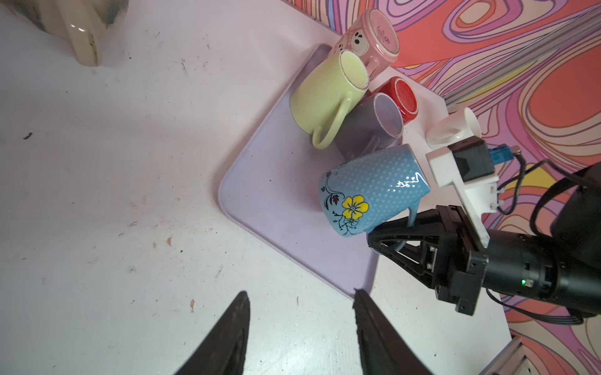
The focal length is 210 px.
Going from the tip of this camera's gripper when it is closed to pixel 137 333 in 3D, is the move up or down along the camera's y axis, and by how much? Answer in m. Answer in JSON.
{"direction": "down", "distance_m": 0.071}

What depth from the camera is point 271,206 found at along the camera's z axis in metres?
0.278

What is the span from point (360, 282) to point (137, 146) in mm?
336

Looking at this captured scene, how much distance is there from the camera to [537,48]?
0.599 metres

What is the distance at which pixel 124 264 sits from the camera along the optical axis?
7.46 inches

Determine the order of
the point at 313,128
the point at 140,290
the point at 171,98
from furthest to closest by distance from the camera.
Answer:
the point at 313,128 > the point at 171,98 > the point at 140,290

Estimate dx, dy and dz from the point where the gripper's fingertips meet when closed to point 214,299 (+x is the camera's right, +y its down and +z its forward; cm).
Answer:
(-9.2, 6.2, 12.6)

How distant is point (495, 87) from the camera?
2.257ft

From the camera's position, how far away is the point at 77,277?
0.565 ft

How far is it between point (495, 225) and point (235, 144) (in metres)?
0.808

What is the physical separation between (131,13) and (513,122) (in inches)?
36.92

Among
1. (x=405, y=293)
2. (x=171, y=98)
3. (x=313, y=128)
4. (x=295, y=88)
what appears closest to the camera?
(x=171, y=98)

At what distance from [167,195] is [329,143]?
0.694ft

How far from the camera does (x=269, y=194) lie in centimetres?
28.0

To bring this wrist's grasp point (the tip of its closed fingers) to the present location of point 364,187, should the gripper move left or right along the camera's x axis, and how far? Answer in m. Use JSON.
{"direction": "right", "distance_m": 0.062}

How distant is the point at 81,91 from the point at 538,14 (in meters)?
0.924

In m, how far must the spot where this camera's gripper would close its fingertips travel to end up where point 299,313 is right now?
0.199

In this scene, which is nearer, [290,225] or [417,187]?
[417,187]

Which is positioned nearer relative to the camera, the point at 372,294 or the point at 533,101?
the point at 372,294

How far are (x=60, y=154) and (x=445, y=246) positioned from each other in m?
0.363

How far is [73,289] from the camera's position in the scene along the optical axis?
6.67 inches

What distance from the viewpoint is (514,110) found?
0.645 metres

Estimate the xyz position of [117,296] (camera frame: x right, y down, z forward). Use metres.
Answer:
(-0.161, 0.091, 0.182)

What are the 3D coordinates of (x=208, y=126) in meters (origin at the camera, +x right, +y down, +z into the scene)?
(-0.117, -0.068, 0.262)

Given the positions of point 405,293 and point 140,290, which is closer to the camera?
point 140,290

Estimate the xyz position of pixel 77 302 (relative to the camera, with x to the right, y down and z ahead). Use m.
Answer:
(-0.182, 0.089, 0.169)

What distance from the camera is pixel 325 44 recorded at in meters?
0.423
